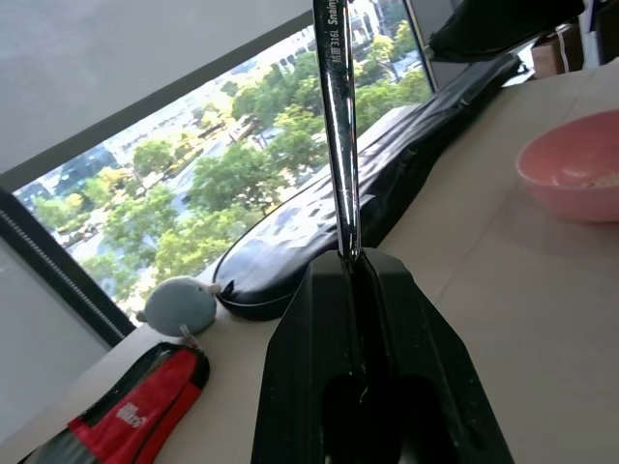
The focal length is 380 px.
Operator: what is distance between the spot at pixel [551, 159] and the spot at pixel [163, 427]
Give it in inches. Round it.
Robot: 16 in
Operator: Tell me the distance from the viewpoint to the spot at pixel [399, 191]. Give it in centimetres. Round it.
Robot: 43 cm
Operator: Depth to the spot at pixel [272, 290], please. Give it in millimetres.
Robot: 401 mm
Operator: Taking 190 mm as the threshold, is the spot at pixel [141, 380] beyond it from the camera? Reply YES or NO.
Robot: YES
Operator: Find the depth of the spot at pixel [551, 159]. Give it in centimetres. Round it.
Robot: 34 cm
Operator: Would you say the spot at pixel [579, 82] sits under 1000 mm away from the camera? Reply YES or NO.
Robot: YES
